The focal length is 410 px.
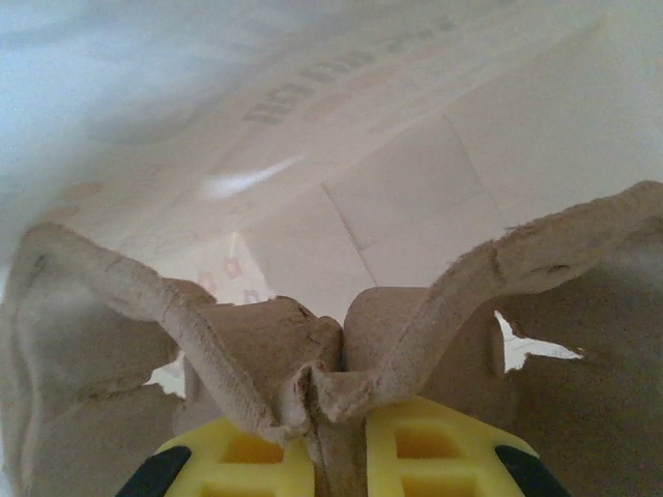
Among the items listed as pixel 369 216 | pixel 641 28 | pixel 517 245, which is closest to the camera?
pixel 517 245

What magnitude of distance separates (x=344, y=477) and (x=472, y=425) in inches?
0.91

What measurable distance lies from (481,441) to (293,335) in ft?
0.128

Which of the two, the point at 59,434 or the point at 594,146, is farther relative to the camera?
the point at 594,146

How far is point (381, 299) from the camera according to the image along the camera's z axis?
0.300 ft

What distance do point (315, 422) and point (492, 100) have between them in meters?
0.167

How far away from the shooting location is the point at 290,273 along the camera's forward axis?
253 mm

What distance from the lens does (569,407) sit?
0.342 feet

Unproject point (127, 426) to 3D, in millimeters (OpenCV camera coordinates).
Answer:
(-55, 47, 110)

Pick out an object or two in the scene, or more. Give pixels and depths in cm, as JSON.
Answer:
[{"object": "pulp cup carrier", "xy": [259, 351], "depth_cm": 7.4}]

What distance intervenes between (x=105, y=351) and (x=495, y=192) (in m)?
0.173

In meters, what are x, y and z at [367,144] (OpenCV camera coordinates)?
(0.018, -0.054, 0.202)

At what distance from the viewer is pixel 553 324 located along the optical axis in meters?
0.103

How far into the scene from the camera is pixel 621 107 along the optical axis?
0.550 ft

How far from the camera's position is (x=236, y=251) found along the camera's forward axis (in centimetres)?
25.7

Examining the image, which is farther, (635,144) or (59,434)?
(635,144)

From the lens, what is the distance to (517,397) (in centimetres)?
10.8

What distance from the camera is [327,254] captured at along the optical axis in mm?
239
